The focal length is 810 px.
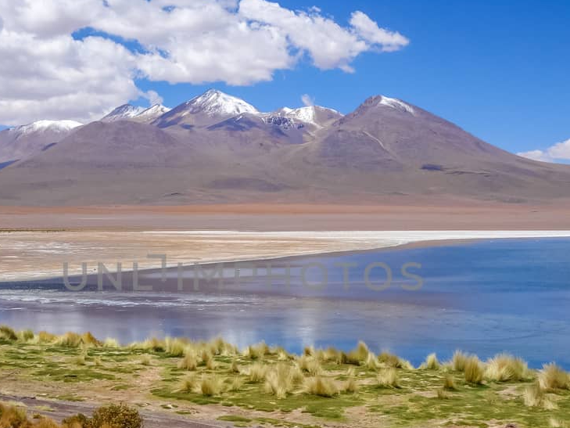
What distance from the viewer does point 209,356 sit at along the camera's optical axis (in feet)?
57.2

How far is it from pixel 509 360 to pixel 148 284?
2239 cm

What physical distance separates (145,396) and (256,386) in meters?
2.21

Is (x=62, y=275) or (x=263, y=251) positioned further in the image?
(x=263, y=251)

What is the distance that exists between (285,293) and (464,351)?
43.4 feet

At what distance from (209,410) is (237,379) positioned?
86.4 inches

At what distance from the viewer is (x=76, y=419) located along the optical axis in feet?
36.6

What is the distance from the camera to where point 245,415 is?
13183mm

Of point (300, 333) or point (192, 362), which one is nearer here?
point (192, 362)

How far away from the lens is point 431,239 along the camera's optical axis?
77.8 meters

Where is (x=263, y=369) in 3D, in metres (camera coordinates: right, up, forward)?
(-0.44, -3.10, 15.99)

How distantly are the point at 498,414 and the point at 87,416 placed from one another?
21.9 ft

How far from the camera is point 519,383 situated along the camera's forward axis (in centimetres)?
1607

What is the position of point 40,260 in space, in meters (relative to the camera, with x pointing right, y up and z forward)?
(-14.45, -2.79, 47.22)

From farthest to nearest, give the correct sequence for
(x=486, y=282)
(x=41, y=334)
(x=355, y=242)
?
(x=355, y=242) > (x=486, y=282) > (x=41, y=334)

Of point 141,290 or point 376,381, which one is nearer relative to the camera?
point 376,381

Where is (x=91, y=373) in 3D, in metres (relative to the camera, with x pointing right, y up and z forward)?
(-3.91, -3.22, 16.04)

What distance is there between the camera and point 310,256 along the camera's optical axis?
53453 mm

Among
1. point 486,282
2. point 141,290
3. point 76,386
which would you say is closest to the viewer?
point 76,386

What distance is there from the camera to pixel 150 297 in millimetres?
31843

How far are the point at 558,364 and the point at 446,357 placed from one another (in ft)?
8.83

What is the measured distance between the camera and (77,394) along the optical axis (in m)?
14.2

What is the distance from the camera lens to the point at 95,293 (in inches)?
1289
